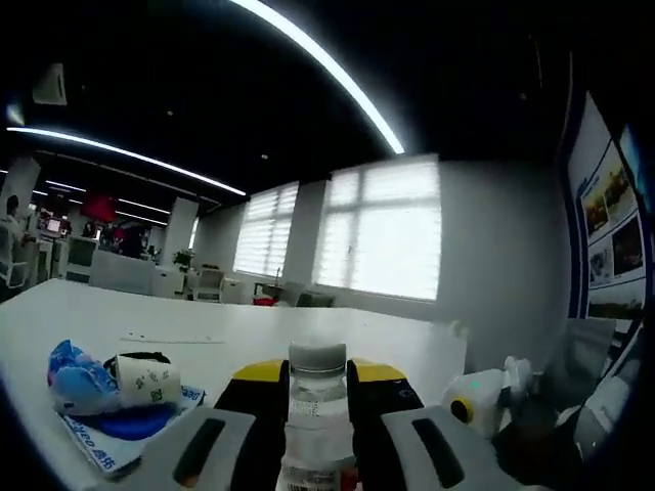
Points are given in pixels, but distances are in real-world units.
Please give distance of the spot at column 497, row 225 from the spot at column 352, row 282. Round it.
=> About 1.9 m
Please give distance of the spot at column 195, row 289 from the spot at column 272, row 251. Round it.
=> About 1.6 m
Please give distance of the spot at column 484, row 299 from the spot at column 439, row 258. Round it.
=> About 0.7 m
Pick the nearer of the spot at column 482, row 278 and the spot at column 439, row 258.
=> The spot at column 482, row 278
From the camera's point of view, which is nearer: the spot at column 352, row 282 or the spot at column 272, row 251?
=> The spot at column 352, row 282
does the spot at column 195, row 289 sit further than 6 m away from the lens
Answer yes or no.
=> No
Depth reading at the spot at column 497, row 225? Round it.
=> About 1.7 m
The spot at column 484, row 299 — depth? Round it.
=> About 1.7 m
